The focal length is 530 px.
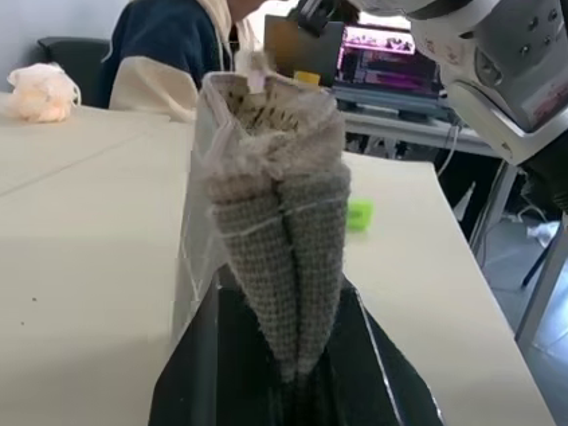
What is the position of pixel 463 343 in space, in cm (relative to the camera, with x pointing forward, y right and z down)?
(30.9, 10.1, 7.5)

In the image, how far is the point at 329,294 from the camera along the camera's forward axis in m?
0.064

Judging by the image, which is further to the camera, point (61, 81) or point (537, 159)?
point (61, 81)

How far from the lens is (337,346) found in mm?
64

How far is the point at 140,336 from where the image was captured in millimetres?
258

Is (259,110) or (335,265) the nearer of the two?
(335,265)

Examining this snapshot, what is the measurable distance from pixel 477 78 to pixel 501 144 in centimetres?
4.0

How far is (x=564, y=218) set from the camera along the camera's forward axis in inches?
11.44

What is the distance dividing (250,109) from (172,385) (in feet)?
0.175

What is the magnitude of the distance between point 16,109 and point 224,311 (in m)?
0.670

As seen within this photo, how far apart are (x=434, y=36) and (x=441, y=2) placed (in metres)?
0.024

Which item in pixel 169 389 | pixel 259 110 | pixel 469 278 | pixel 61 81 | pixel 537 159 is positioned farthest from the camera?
pixel 61 81

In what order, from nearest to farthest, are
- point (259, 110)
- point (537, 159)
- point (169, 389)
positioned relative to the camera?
point (169, 389), point (259, 110), point (537, 159)

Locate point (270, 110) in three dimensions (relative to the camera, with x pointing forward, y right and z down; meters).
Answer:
(0.091, -0.003, -0.017)

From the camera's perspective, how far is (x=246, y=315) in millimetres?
67

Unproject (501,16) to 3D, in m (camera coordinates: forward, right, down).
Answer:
(0.233, 0.089, -0.081)

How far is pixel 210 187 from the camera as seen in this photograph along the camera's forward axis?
0.061m

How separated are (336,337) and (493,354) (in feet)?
0.882

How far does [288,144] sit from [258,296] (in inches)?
0.74

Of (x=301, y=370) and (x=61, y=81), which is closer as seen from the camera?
(x=301, y=370)

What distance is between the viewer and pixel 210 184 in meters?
0.061

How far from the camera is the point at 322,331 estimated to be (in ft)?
0.210

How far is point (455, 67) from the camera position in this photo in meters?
0.260
